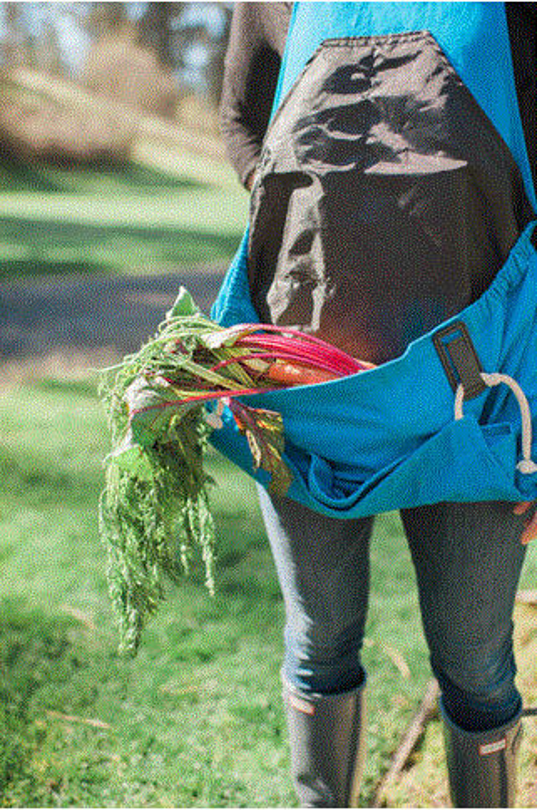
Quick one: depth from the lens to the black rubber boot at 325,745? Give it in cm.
226.0 centimetres.
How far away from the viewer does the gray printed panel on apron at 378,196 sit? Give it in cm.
193.9 centimetres.
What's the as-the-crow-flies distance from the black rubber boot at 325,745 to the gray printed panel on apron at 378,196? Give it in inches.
37.6 inches.
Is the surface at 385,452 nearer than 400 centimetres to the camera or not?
Yes.
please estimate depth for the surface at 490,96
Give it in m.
1.901 metres.
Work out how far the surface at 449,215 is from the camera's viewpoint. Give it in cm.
191.0 centimetres.
